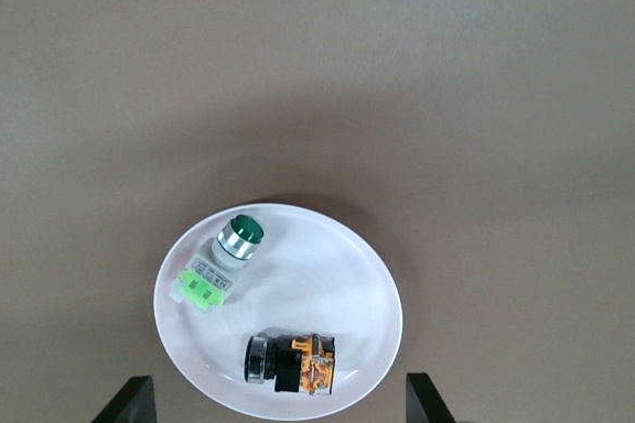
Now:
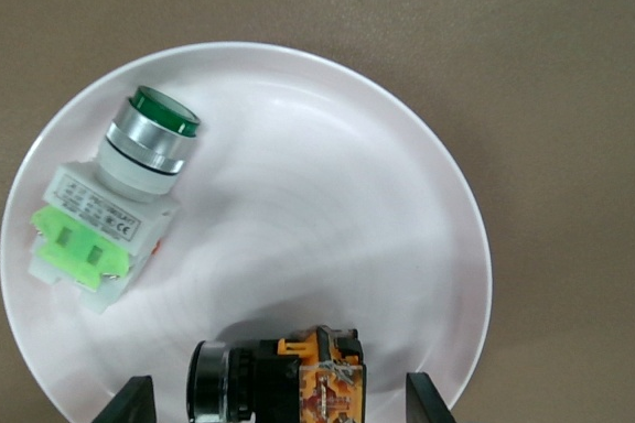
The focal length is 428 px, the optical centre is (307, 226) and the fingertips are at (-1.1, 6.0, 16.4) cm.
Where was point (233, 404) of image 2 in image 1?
[267, 370]
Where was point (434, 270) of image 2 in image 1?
[377, 311]
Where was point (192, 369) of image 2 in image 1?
[247, 351]
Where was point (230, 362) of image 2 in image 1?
[267, 349]
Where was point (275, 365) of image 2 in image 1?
[289, 354]
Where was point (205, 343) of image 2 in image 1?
[254, 337]
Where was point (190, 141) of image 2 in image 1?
[257, 245]
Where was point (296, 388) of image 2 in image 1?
[299, 366]
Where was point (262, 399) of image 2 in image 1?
[281, 370]
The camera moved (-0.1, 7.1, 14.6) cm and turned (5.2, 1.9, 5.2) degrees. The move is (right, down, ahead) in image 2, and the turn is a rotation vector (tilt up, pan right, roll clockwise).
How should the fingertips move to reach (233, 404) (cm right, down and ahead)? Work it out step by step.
In image 1: (267, 370)
Lens distortion: small
Corrected for the turn = (267, 370) rotated by (-5.2, -1.9, -5.2) degrees = (267, 419)
Shift in x = 267 - 233 = 34 px
Pixels from centre = 267 - 307 = -40 px
Depth = (focal length * move right - pixels from centre * move ahead) / shift = (428 * (-0.1) - (-40) * 14.6) / 34 = (-42.8 - (-584)) / 34 = 541.2 / 34 = 15.9 cm
Right of the camera = (x - centre x) * depth / focal length = (233 - 307) * 15.9 / 428 = -2.7 cm
Down from the camera = (y - centre y) * depth / focal length = (404 - 226) * 15.9 / 428 = 6.6 cm
From the fingertips = (right, down, depth) - fingertips = (-2.7, 6.6, 15.9) - (-1.1, 6.0, 16.4) = (-1.6, 0.6, -0.5) cm
Between the fingers? yes
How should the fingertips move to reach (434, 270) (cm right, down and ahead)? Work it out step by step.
In image 1: (377, 311)
Lens distortion: small
Corrected for the turn = (377, 311) rotated by (-5.2, -1.9, -5.2) degrees = (373, 345)
Shift in y = 345 - 270 = 75 px
Pixels from centre = 345 - 226 = 119 px
Depth = (focal length * move down - pixels from centre * move ahead) / shift = (428 * 7.1 - 119 * 14.6) / 75 = (3038.8 - 1737.4) / 75 = 1301.4 / 75 = 17.4 cm
Right of the camera = (x - centre x) * depth / focal length = (434 - 307) * 17.4 / 428 = 5.2 cm
Down from the camera = (y - centre y) * depth / focal length = (270 - 226) * 17.4 / 428 = 1.8 cm
From the fingertips = (right, down, depth) - fingertips = (5.2, 1.8, 17.4) - (-1.1, 6.0, 16.4) = (6.3, -4.2, 1.0) cm
Between the fingers? no
